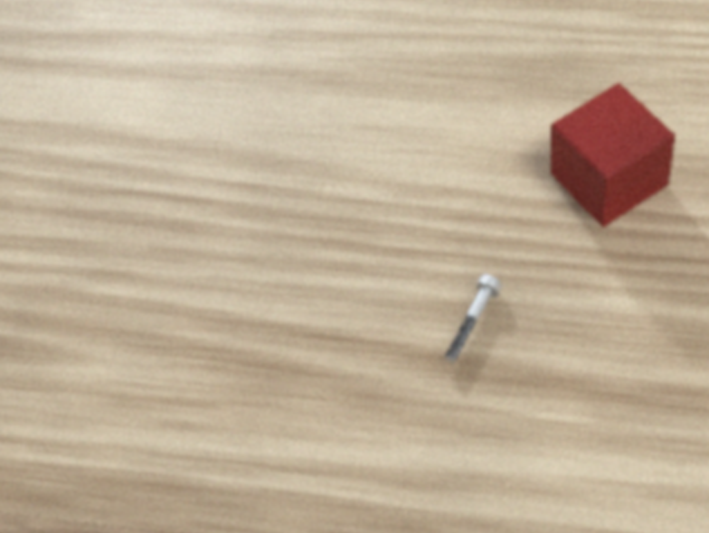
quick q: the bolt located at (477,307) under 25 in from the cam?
Yes.
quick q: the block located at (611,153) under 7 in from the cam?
No.
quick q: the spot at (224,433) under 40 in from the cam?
Yes.
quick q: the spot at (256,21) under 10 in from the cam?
No.
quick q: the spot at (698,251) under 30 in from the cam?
Yes.
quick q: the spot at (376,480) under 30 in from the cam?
Yes.
